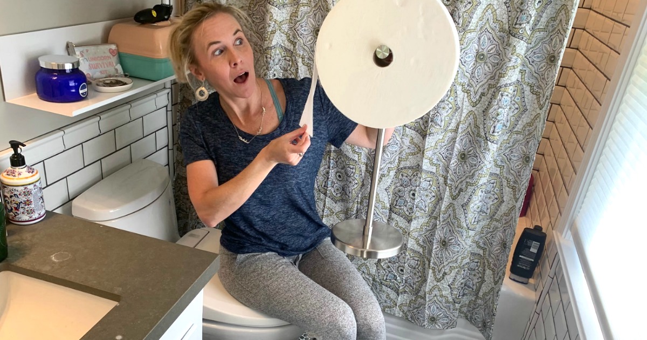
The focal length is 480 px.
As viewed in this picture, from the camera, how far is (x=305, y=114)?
890mm

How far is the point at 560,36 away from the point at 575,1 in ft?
0.31

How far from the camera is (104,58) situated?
1.29m

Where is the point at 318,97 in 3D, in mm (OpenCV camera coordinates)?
(-13, -199, 1308)

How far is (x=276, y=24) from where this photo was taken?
1.51 meters

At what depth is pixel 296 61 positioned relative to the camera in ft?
5.09

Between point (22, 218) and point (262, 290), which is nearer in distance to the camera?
point (22, 218)

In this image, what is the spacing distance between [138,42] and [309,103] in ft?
2.30

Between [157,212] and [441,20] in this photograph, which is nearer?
[441,20]

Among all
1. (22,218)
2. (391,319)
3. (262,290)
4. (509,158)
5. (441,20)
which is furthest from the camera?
(391,319)

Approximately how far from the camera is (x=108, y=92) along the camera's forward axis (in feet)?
3.98

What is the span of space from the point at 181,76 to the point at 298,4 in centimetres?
45

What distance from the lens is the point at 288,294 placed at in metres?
1.22

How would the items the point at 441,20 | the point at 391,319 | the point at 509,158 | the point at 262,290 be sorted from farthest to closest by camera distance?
the point at 391,319 > the point at 509,158 > the point at 262,290 > the point at 441,20

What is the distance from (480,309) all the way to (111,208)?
1.25 metres

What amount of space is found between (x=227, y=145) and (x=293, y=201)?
0.24 metres

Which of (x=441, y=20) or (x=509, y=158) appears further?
(x=509, y=158)

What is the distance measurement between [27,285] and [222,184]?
452 millimetres

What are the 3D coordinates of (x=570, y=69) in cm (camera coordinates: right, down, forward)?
(97, -39, 188)

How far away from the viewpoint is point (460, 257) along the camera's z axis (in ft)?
5.20

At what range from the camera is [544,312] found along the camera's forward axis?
1490 mm

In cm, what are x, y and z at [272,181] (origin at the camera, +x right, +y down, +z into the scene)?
(-14, 3, 130)

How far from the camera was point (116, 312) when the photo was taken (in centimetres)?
80
